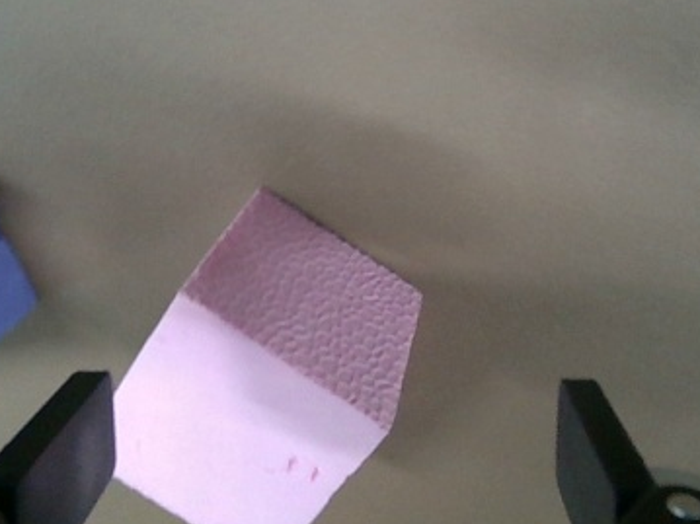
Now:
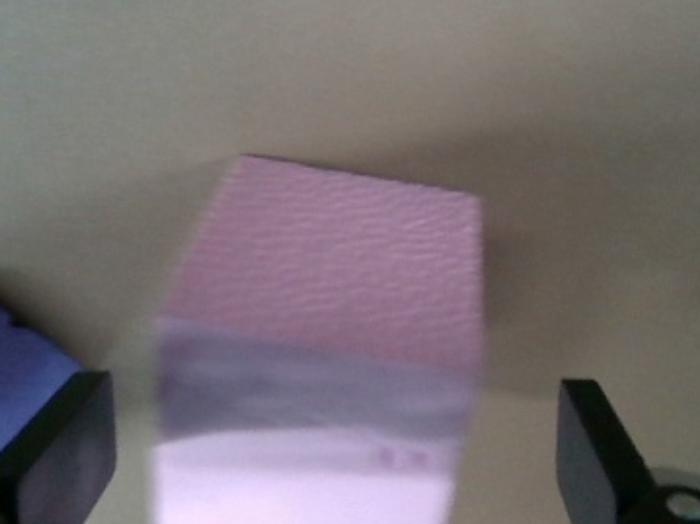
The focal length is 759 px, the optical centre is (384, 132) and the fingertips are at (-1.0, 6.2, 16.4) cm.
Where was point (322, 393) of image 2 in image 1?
[268, 399]
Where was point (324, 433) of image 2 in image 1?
[254, 428]
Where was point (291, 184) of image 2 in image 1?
[292, 227]
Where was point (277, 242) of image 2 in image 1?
[272, 271]
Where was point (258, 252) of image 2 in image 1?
[257, 273]
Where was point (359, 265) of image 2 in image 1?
[326, 314]
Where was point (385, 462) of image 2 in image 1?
[286, 467]
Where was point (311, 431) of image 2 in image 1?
[244, 423]
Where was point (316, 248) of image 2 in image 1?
[298, 287]
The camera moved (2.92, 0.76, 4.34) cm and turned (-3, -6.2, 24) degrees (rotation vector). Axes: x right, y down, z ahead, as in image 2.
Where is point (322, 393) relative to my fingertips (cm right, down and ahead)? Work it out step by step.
Match in image 1: (268, 399)
Lens distortion: small
With the camera's turn undone = (268, 399) rotated by (3, 6.2, -24) degrees = (458, 362)
Parallax in x = 458 - 322 = 136 px
Pixels from centre = 458 - 384 = 74 px
Depth = (focal length × move right - pixels from centre × move ahead) / parallax = (759 × 2.92 - 74 × 4.34) / 136 = (2216.28 - 321.16) / 136 = 1895.12 / 136 = 13.9 cm
Right of the camera = (x - centre x) × depth / focal length = (322 - 384) × 13.9 / 759 = -1.1 cm
Down from the camera = (y - centre y) × depth / focal length = (393 - 132) × 13.9 / 759 = 4.8 cm
From the fingertips = (right, down, depth) - fingertips = (-1.1, 4.8, 13.9) - (-1.0, 6.2, 16.4) = (-0.1, -1.4, -2.5) cm
Between the fingers? maybe
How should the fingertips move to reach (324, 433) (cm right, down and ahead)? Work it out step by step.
Match in image 1: (254, 428)
Lens distortion: small
With the camera's turn undone = (254, 428) rotated by (3, 6.2, -24) degrees = (457, 393)
Parallax in x = 457 - 324 = 133 px
Pixels from centre = 457 - 384 = 73 px
Depth = (focal length × move right - pixels from centre × move ahead) / parallax = (759 × 2.92 - 73 × 4.34) / 133 = (2216.28 - 316.82) / 133 = 1899.46 / 133 = 14.3 cm
Right of the camera = (x - centre x) × depth / focal length = (324 - 384) × 14.3 / 759 = -1.1 cm
Down from the camera = (y - centre y) × depth / focal length = (433 - 132) × 14.3 / 759 = 5.7 cm
From the fingertips = (right, down, depth) - fingertips = (-1.1, 5.7, 14.3) - (-1.0, 6.2, 16.4) = (-0.1, -0.5, -2.1) cm
Between the fingers? yes
